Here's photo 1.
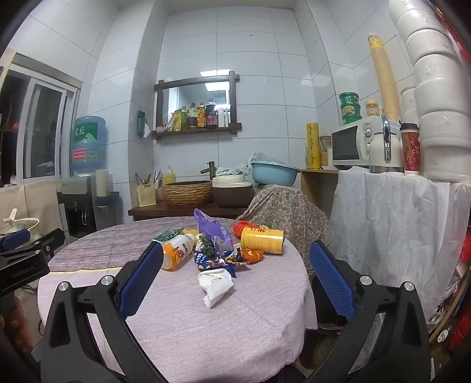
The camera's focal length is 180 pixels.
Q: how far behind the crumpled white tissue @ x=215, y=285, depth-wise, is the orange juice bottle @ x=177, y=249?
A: 0.109 m
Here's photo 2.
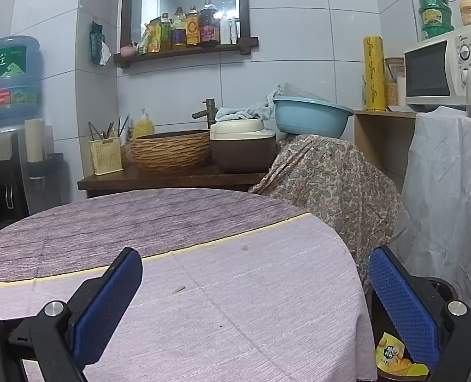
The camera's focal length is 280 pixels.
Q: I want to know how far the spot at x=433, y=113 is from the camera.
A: 0.673 m
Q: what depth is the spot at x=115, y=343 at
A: 0.260 m
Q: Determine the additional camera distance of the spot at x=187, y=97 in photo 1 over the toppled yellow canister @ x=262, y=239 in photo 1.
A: 0.978 m
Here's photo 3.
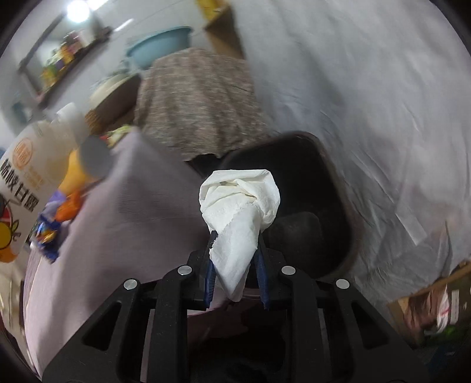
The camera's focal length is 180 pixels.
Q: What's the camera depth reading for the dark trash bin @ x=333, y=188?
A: 0.259 m
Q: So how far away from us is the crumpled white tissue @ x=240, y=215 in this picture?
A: 0.108 m
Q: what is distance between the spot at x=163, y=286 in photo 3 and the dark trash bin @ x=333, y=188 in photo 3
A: 0.271 m
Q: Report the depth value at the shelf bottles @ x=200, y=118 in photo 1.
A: 1.358 m
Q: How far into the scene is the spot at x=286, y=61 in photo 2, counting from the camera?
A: 1.316 m
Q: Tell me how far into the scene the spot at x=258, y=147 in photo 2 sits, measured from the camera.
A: 0.976 m
